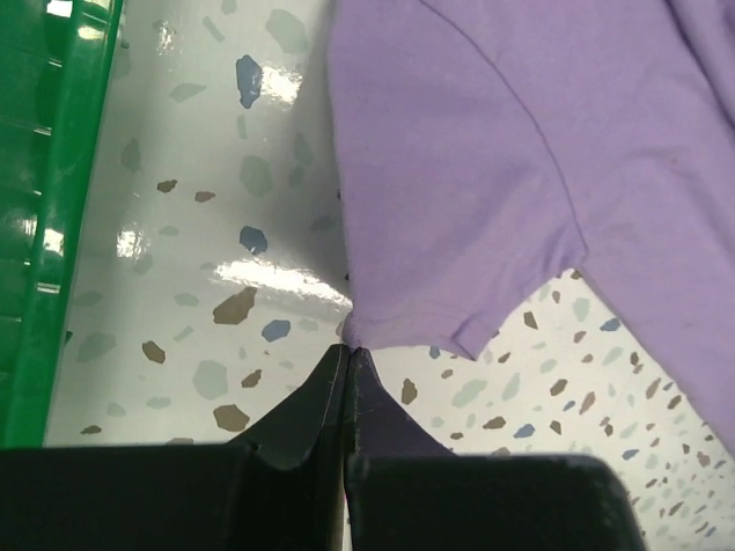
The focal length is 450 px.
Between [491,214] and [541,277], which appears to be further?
[541,277]

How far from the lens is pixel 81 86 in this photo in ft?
0.433

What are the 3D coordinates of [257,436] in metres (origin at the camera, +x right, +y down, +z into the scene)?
(-0.019, 0.027, 0.076)

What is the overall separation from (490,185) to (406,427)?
0.203 metres

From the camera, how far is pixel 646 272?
0.324m

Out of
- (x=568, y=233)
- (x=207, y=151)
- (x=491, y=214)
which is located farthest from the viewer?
(x=568, y=233)

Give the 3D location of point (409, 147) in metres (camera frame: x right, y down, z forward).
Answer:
(0.022, -0.067, 0.236)

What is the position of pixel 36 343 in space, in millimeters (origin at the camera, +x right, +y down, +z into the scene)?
(-109, 22, 149)

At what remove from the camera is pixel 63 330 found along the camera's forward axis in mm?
153

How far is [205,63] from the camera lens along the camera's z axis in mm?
195

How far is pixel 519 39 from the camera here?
0.238 meters

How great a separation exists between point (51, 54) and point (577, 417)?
1.288 feet

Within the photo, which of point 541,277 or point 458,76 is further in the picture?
point 541,277

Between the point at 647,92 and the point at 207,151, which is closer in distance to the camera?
the point at 207,151

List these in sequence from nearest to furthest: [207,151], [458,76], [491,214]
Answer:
[207,151] → [458,76] → [491,214]

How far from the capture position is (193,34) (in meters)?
0.191

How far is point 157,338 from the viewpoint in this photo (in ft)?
0.738

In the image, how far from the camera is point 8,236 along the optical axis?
0.189 meters

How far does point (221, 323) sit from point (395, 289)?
0.312 feet

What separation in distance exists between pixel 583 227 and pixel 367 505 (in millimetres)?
300

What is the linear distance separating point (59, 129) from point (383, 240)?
0.153m

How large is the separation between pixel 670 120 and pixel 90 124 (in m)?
0.323

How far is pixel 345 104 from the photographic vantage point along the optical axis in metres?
0.218
